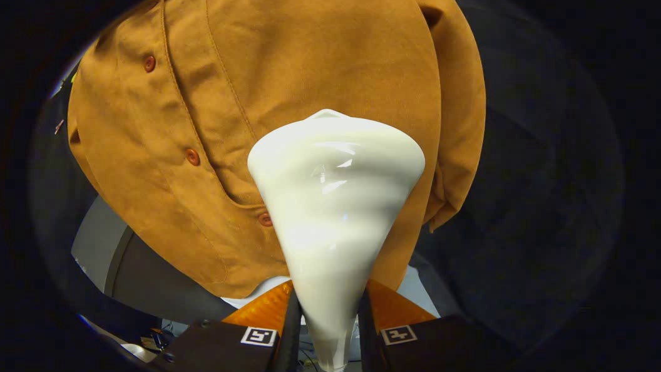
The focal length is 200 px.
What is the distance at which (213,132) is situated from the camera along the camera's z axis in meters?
0.113

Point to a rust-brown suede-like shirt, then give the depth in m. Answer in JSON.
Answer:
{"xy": [275, 84], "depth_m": 0.096}

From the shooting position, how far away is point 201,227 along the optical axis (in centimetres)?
16.5

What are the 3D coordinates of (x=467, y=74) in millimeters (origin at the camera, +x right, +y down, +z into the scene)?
(93, -87, 94)

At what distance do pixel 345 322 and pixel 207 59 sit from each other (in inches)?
7.73

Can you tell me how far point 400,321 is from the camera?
0.073 metres

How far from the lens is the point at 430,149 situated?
0.397 feet

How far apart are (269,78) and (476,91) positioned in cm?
13.9

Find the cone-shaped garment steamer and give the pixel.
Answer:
[335,209]

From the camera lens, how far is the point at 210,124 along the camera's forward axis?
0.356ft

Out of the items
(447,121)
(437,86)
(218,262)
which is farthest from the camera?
(218,262)

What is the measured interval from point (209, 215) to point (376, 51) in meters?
0.186

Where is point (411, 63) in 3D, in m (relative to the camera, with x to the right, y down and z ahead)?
(0.044, -0.077, 0.086)

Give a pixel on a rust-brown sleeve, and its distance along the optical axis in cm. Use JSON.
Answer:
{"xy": [457, 121], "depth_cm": 12.5}

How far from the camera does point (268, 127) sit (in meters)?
0.112

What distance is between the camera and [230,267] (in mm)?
200

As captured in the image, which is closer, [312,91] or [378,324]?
[378,324]

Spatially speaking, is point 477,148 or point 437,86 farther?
point 477,148

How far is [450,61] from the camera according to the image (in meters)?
0.090

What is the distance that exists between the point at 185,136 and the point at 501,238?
0.675m
